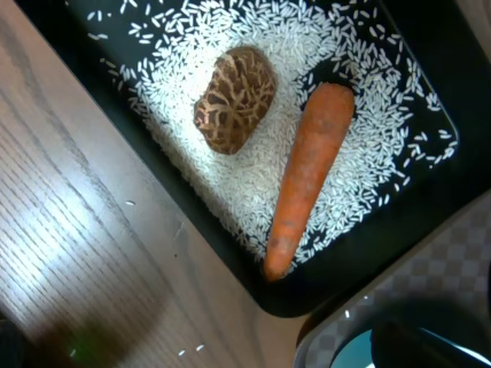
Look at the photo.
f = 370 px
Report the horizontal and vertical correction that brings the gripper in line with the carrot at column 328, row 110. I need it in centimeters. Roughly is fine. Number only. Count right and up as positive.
+8, +3

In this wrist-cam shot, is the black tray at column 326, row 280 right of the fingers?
yes

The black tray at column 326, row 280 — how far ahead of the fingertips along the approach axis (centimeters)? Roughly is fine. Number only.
14

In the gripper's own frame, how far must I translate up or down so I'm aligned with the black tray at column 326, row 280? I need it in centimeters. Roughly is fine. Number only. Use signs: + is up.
-9

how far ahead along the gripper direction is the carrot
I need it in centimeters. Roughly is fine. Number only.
15

